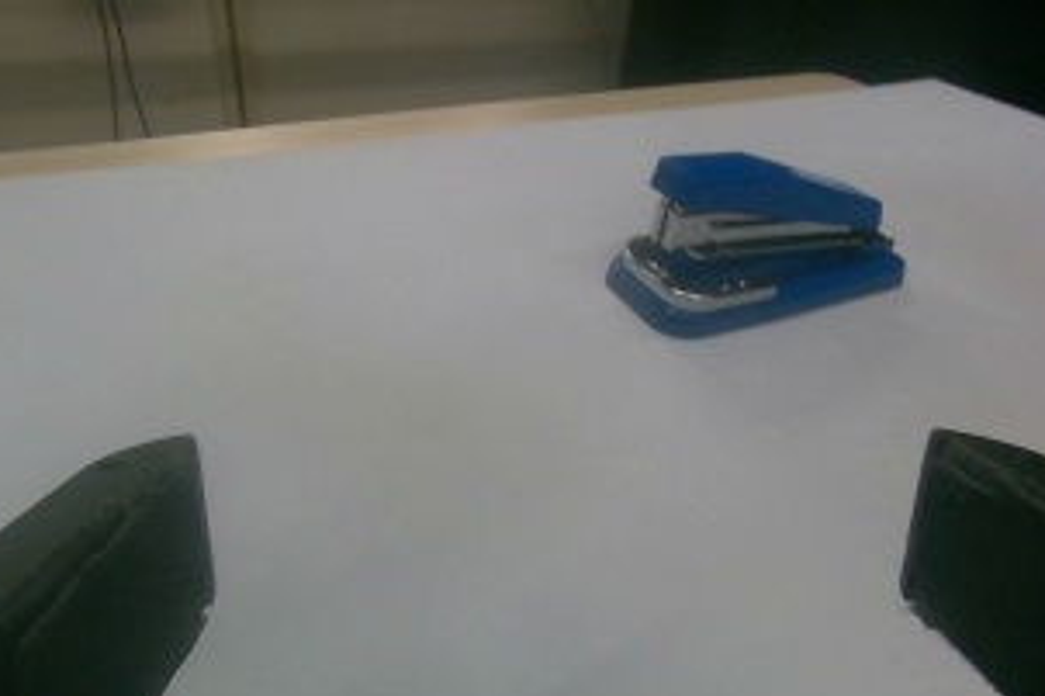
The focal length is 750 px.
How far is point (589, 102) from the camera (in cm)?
57.2
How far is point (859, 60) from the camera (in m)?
0.995
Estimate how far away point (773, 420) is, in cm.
25.7
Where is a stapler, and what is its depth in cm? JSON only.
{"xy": [762, 247], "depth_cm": 30.3}
